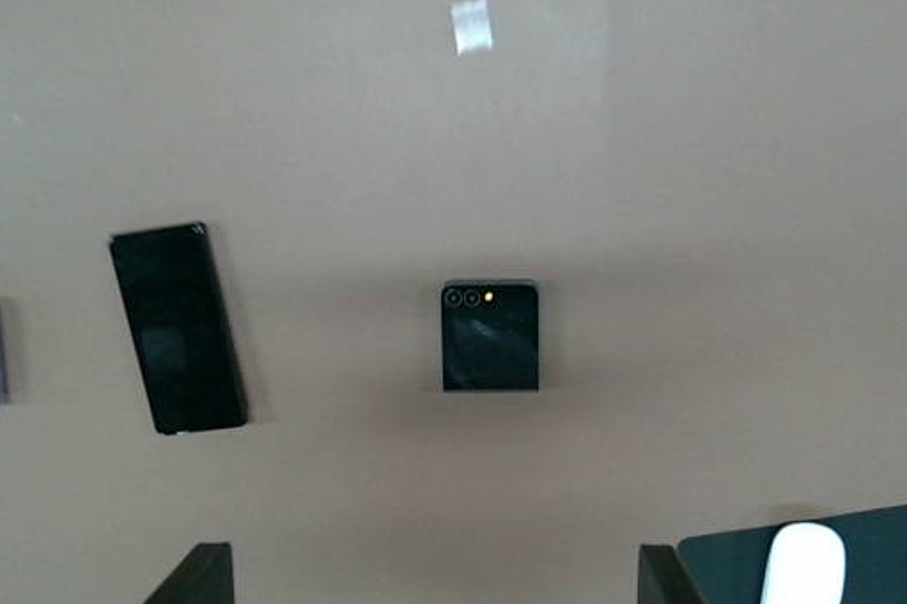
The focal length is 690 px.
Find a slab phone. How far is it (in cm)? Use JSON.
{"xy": [178, 330], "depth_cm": 50.8}
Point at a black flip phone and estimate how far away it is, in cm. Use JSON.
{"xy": [489, 337], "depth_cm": 50.3}
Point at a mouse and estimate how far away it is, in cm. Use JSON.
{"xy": [801, 581], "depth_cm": 54.0}
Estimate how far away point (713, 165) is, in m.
0.479
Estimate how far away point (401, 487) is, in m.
0.541
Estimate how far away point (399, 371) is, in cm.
51.9
